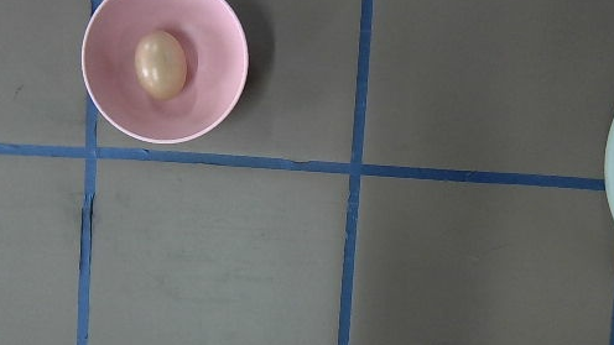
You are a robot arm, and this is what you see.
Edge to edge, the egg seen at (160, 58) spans 4.2 cm.
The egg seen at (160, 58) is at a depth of 48.0 cm.
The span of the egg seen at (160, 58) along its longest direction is 5.9 cm.
